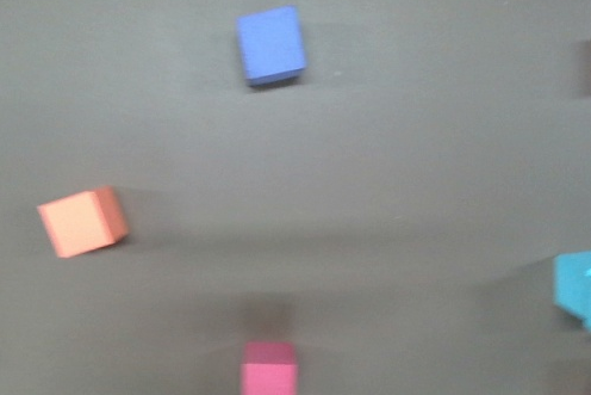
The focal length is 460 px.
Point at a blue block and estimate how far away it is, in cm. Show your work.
Position in the image: (268, 34)
Edge pixels: (265, 11), (277, 80)
Apparent size = sqrt((277 - 265)**2 + (80 - 11)**2) = 70 px
Actual size ~ 6.5 cm
Depth = focal length * actual size / apparent size = 460 * 6.5 / 70 = 42.7 cm
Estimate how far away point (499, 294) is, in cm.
57.0
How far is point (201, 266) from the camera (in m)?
0.566
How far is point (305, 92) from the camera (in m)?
0.517
